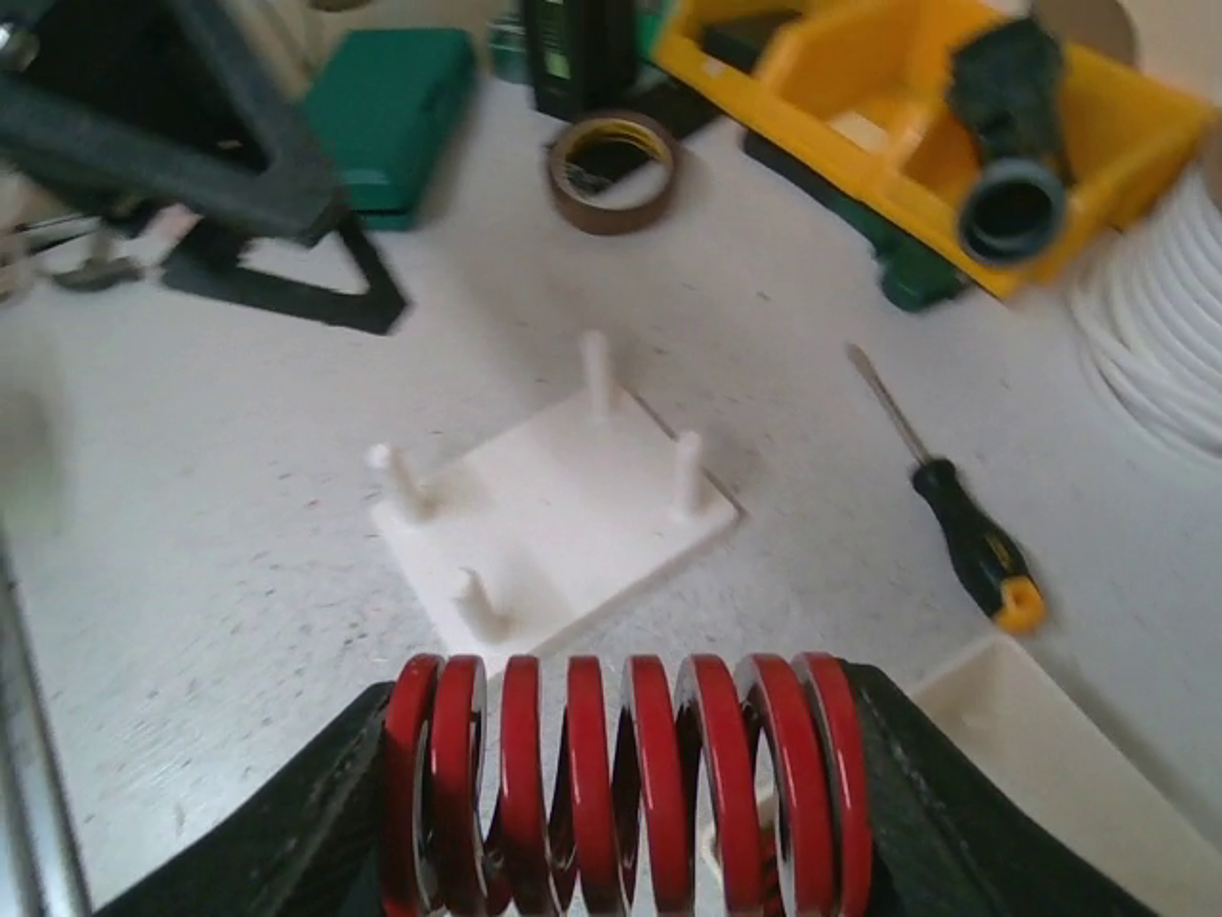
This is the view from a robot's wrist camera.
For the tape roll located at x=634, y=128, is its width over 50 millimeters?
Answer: Yes.
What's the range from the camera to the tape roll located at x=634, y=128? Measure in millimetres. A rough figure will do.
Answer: 546 millimeters or so.
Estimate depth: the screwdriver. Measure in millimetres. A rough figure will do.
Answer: That's 347 millimeters.
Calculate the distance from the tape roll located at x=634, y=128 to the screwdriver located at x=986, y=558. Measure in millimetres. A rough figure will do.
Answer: My estimate is 385 millimeters.
